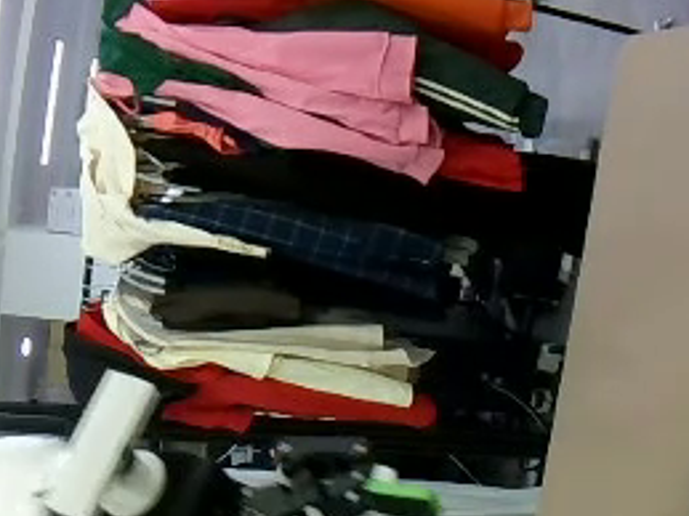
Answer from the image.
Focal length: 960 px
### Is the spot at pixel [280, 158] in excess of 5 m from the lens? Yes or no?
No

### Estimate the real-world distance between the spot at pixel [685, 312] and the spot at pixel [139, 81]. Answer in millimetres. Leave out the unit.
1433

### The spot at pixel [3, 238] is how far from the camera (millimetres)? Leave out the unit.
5672

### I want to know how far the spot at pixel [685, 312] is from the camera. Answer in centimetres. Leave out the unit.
79.8

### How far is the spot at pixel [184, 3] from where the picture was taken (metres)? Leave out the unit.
1.926

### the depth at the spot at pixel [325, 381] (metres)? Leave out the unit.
2.050

